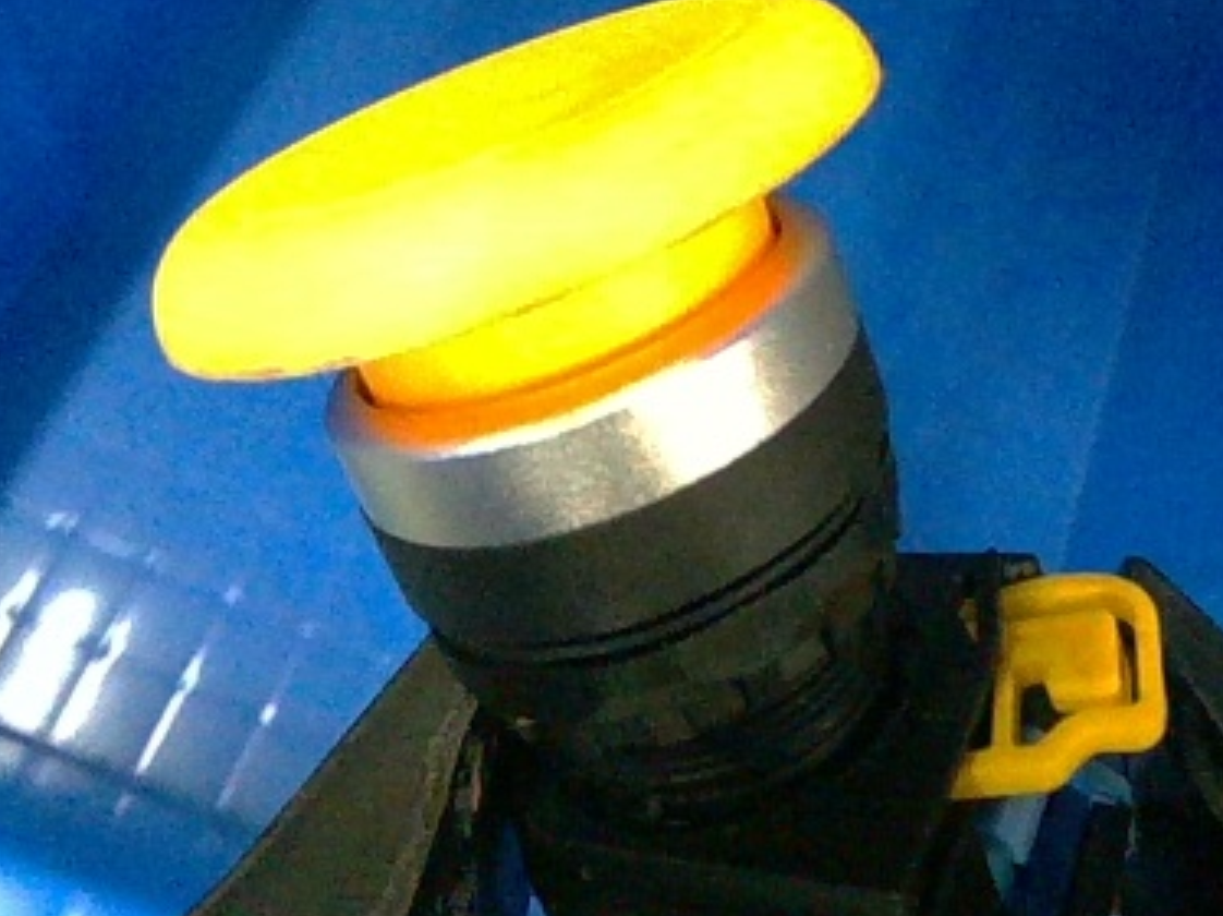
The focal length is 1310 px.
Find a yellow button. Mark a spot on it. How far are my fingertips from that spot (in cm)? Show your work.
Where the fingertips would meet: pixel (816, 609), depth ≈ 10.0 cm
Yellow button: pixel (485, 233), depth ≈ 6.2 cm
Ahead = object depth − fingertip depth = 6.2 − 10.0 = -3.8 cm
Right of the fingertips ≈ -1.9 cm
Down from the fingertips ≈ -2.6 cm
Straight-line distance = √(ahead² + right² + down²) = √((-3.8)² + (-1.9)² + (-2.6)²) = 5.0 cm
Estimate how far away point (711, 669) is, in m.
0.069
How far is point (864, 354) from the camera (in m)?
0.076
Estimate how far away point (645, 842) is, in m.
0.073
